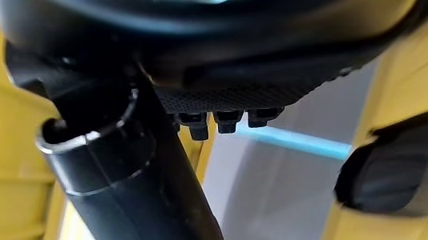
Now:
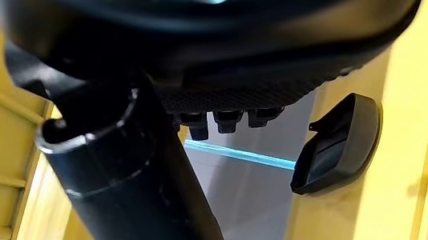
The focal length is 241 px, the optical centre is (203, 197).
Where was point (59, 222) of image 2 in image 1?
out of view
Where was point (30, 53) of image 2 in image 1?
on the gripper
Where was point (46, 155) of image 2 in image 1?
on the gripper
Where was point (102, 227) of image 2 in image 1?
on the gripper
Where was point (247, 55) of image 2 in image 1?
on the gripper
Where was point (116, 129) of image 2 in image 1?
on the gripper
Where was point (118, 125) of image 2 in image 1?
on the gripper
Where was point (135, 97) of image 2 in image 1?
on the gripper
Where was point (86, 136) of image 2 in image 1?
on the gripper
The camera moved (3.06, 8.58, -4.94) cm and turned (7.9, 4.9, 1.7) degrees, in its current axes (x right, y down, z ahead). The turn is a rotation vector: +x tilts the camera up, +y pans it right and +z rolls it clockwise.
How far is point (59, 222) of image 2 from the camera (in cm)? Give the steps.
Same point in image 1: out of view, so can't triangulate
Estimated depth ≈ 26.7 cm
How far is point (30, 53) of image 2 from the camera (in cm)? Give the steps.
Same point in image 1: it moves with the camera, so can't triangulate
Estimated depth ≈ 4.6 cm
